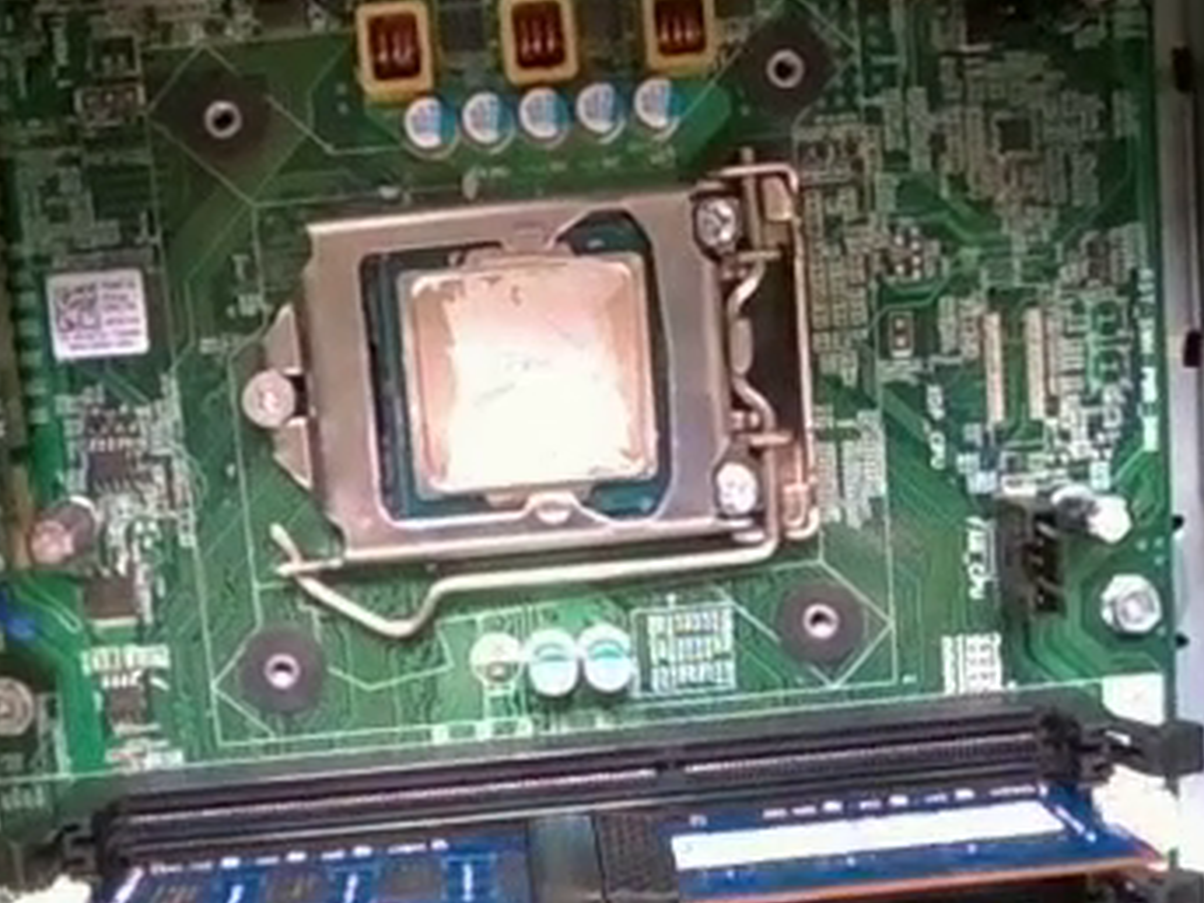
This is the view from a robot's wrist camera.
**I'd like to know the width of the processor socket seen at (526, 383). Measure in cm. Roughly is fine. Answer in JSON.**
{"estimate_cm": 5}

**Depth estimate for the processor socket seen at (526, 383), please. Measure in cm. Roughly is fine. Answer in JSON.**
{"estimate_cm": 18}

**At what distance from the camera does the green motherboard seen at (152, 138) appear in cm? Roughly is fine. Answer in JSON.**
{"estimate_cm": 18}

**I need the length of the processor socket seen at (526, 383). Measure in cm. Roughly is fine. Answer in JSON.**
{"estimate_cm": 7}

